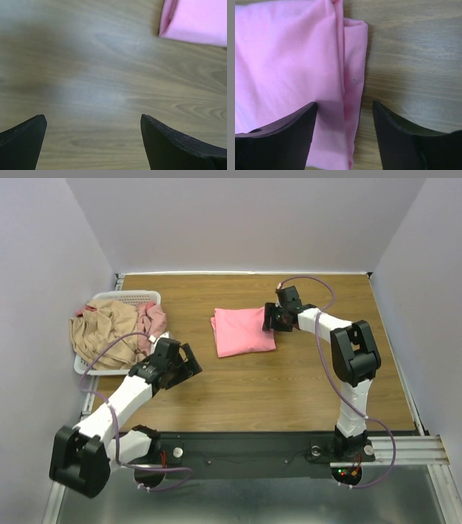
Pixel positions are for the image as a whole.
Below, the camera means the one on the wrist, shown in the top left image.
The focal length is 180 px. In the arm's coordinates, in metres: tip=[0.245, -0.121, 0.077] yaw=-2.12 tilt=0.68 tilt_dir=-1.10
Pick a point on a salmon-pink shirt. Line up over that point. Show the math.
Salmon-pink shirt: at (206, 16)
Going straight down, the gripper lands at: (73, 96)
Offset right in the picture ≈ 0.170 m
Offset up in the picture ≈ 0.091 m
Picture right, in the arm's axes = (cos(yaw), sin(yaw)) = (cos(-2.12), sin(-2.12)) = (-0.522, -0.853)
Picture up, in the arm's axes = (-sin(yaw), cos(yaw)) = (0.853, -0.522)
Move = offset right × picture right + offset up × picture up = 0.170 × (-0.522, -0.853) + 0.091 × (0.853, -0.522) = (-0.011, -0.193) m
Goal = tip + move = (0.245, -0.121) + (-0.011, -0.193) = (0.234, -0.314) m
Length of the move = √((-0.011)² + (-0.193)²) = 0.193 m
Already lined up (within 0.02 m)? 0.193 ≥ 0.02, so no
